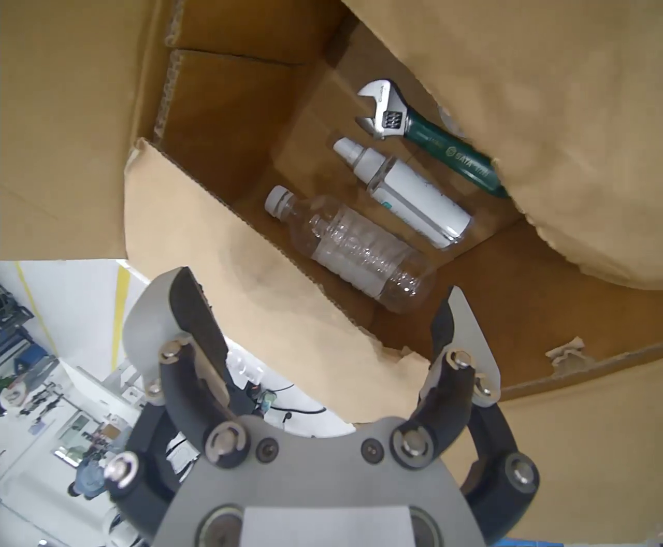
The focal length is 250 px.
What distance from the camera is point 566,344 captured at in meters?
0.121

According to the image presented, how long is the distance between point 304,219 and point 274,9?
0.162m

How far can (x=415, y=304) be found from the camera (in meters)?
0.254

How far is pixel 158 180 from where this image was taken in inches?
4.73

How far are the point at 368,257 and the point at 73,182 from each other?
8.92 inches

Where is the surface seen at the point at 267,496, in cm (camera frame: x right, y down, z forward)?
(-1.1, 4.5, 4.8)

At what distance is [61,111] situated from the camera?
0.091 m

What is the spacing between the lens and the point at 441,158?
8.27 inches

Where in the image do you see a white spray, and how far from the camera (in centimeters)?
[406,201], 22.4 centimeters

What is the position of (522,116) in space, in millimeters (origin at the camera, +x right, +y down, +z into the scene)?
(88, -70, 101)

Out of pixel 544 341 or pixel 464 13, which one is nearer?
pixel 464 13

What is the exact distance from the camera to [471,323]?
0.098 meters

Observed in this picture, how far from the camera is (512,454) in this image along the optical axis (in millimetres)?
63

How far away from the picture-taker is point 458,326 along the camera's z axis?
95mm

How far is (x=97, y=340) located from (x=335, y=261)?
380.0 centimetres

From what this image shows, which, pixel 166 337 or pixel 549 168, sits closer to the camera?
pixel 166 337

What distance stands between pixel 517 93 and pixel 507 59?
0.047 feet

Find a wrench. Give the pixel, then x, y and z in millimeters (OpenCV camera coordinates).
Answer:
(431, 135), at (92, -119, 204)

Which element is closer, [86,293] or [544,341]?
[544,341]

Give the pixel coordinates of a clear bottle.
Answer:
[351,250]
